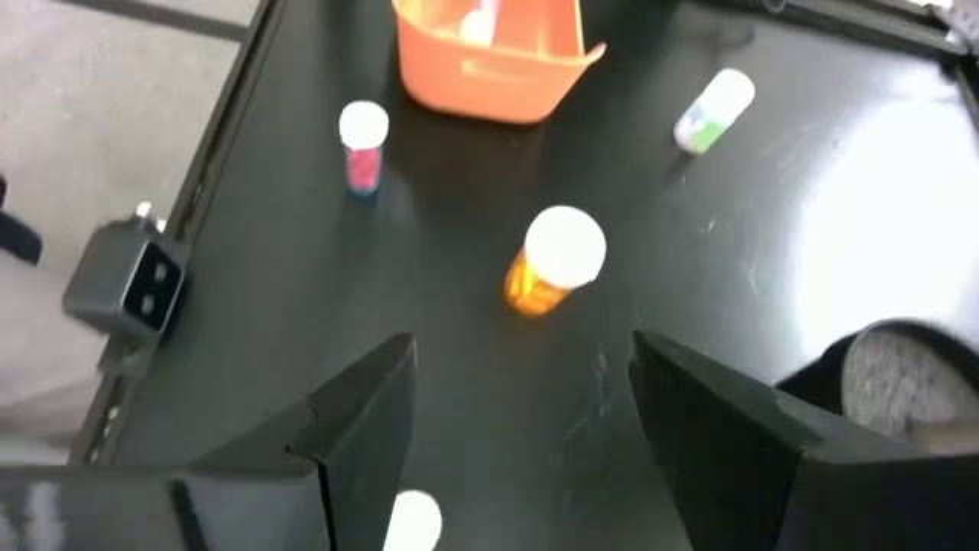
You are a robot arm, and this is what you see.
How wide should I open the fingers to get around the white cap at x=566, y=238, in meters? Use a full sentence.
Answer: A grasp on the white cap at x=566, y=238 requires a jaw opening of about 0.045 m.
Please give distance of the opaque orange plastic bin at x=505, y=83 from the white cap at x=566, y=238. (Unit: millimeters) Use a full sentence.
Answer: The distance from the opaque orange plastic bin at x=505, y=83 to the white cap at x=566, y=238 is 129 mm.
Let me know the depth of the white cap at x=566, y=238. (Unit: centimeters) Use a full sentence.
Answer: The camera sees the white cap at x=566, y=238 at a depth of 27.5 cm.
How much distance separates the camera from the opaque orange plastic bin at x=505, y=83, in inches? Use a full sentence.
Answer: The camera is separated from the opaque orange plastic bin at x=505, y=83 by 13.2 in.
